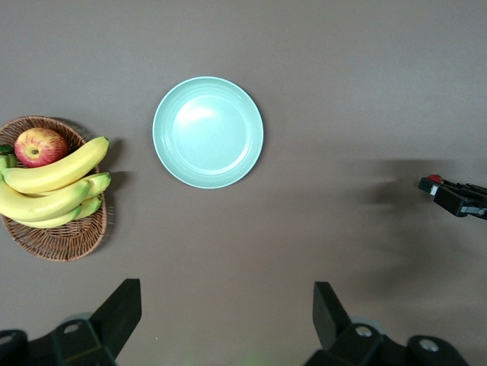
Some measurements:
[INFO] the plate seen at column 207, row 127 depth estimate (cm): 54.3
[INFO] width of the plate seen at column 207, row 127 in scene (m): 0.197
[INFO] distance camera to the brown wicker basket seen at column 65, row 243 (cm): 58.7
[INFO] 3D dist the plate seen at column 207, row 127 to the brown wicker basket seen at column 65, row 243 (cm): 37.0
